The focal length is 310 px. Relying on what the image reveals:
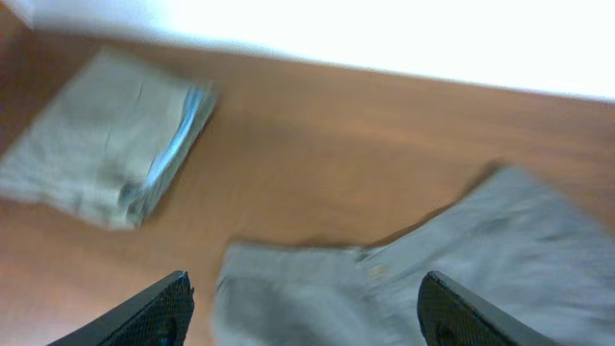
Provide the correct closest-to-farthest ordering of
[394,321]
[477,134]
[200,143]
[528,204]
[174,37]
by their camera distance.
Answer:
1. [394,321]
2. [528,204]
3. [477,134]
4. [200,143]
5. [174,37]

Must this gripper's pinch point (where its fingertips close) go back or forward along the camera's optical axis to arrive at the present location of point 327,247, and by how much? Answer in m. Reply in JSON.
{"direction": "forward", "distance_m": 0.315}

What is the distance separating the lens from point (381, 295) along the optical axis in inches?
14.64

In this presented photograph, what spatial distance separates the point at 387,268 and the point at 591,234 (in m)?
0.249

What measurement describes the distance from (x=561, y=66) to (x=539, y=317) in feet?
1.104

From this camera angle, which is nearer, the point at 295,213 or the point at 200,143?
the point at 295,213

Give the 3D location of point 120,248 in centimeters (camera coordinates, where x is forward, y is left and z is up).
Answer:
(44.6, 26.5, -11.0)

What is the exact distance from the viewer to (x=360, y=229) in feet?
1.360

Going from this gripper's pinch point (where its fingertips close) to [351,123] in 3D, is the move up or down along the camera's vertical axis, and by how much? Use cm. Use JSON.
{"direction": "up", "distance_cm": 11.1}

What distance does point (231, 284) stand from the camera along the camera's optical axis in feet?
1.321

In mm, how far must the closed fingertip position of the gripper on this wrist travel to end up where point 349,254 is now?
317

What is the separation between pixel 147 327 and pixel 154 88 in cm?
53.1

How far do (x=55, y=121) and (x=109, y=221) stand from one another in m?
0.232

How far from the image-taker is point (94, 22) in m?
0.665

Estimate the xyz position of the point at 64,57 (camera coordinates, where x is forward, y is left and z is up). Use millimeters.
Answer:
(665, 517, 247)

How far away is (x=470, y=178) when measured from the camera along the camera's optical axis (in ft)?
1.401

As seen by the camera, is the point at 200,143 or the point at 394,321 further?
the point at 200,143

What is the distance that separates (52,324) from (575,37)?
77.4 cm

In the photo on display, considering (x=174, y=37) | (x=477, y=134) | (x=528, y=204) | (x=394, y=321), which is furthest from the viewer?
(x=174, y=37)

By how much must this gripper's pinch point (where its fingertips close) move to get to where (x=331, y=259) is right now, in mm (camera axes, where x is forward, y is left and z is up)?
(304, -34, -77)

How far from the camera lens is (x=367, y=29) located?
475 millimetres

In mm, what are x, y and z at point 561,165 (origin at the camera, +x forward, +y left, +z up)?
(418, -348, 8)

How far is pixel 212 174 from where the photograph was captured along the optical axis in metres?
0.483

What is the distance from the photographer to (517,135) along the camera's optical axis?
0.446 m

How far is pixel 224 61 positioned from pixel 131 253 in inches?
14.60

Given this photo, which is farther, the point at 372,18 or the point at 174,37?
the point at 174,37

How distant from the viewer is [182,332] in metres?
0.089
